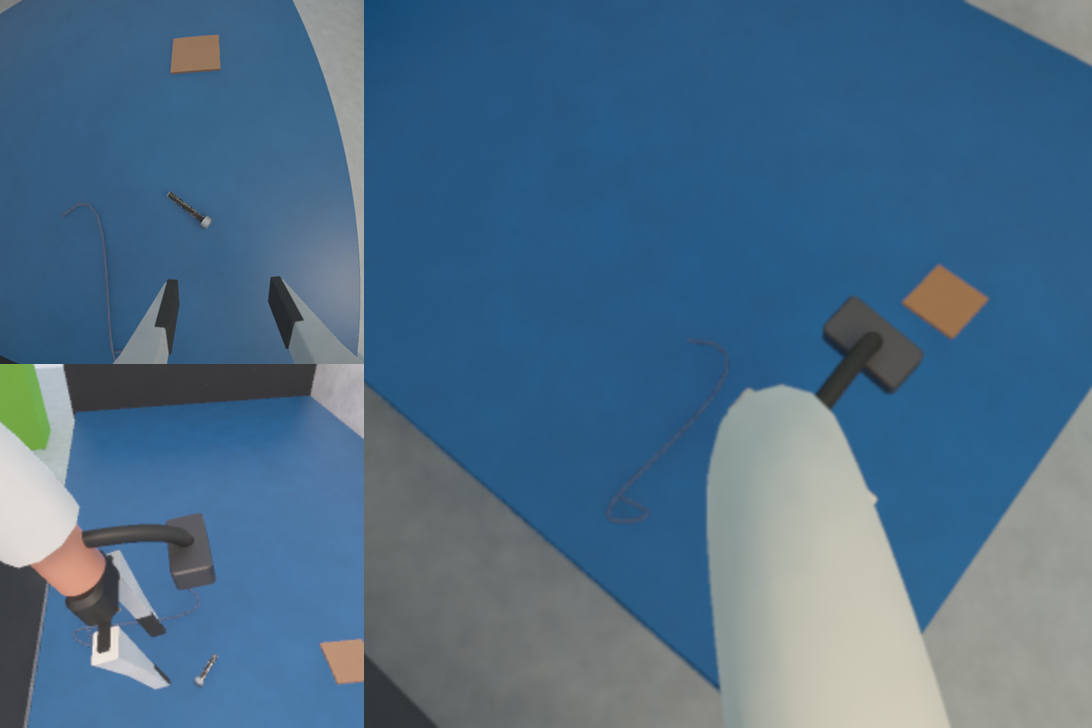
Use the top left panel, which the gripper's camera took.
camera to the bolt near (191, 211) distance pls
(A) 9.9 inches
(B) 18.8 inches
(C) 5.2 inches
A
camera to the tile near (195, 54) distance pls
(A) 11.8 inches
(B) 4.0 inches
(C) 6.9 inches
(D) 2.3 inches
A
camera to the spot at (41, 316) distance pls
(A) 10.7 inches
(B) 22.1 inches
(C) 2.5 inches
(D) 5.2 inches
A
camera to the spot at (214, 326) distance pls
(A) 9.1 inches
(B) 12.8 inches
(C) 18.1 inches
A
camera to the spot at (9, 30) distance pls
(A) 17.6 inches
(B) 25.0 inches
A
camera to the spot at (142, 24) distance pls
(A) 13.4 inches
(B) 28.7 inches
A
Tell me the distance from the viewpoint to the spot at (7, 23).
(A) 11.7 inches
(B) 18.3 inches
B
